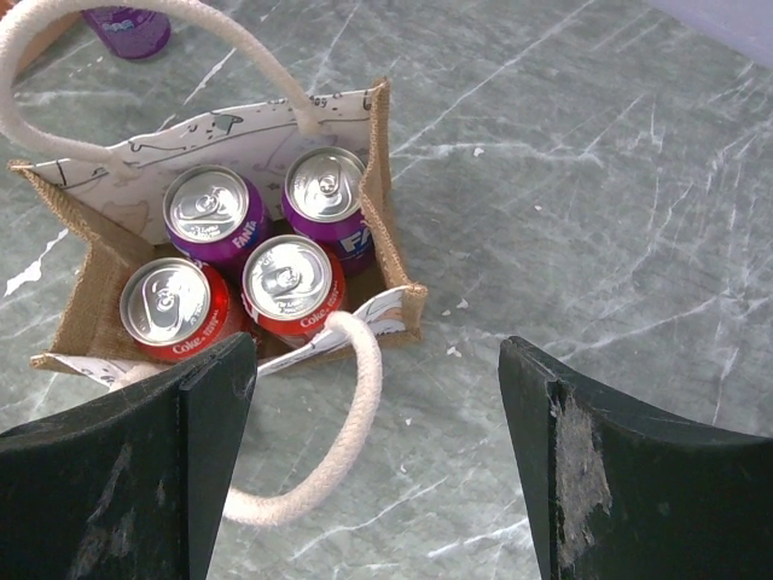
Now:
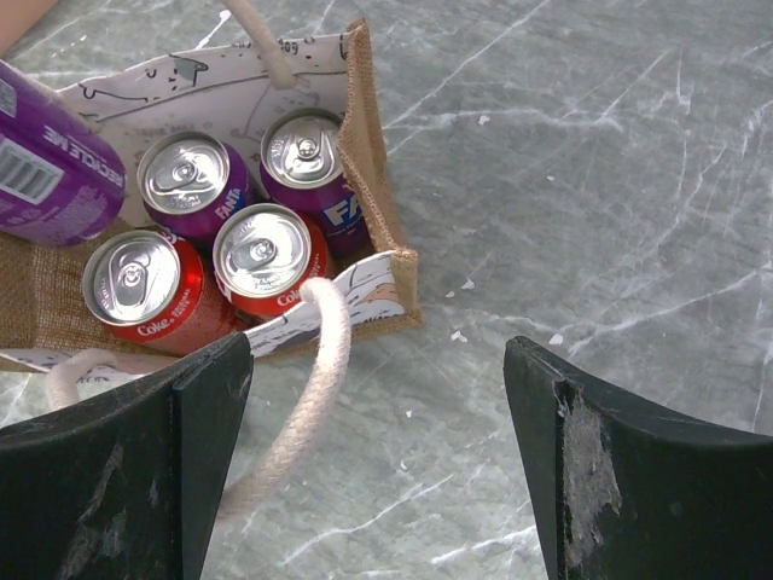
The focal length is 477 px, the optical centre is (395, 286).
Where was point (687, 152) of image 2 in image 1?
[659, 188]
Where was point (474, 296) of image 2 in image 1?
[467, 315]
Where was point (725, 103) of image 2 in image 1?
[692, 144]
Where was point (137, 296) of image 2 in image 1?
[171, 318]
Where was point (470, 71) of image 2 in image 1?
[466, 106]
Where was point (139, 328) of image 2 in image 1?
[174, 347]
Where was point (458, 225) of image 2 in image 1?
[454, 249]
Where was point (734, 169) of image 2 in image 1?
[700, 204]
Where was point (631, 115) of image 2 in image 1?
[610, 152]
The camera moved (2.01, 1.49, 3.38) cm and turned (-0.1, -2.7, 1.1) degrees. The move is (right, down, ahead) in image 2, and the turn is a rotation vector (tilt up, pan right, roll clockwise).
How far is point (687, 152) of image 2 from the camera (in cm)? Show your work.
In image 1: (659, 188)
Lens distortion: small
Corrected for the turn = (659, 188) rotated by (0.1, 2.7, -1.1) degrees = (687, 179)
Parallax in y = 179 - 152 = 27 px
Pixels from centre = 179 - 286 = -107 px
Depth = (focal length * move down - pixels from centre * move ahead) / parallax = (477 * 1.49 - (-107) * 3.38) / 27 = (710.73 - (-361.66)) / 27 = 1072.39 / 27 = 39.7 cm
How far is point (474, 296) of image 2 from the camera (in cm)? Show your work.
In image 1: (467, 315)
Lens distortion: small
Corrected for the turn = (467, 315) rotated by (0.1, 2.7, -1.1) degrees = (491, 313)
Parallax in x = 491 - 474 = 17 px
Pixels from centre = 491 - 395 = 96 px
Depth = (focal length * move right - pixels from centre * move ahead) / parallax = (477 * 2.01 - 96 * 3.38) / 17 = (958.77 - 324.48) / 17 = 634.29 / 17 = 37.3 cm
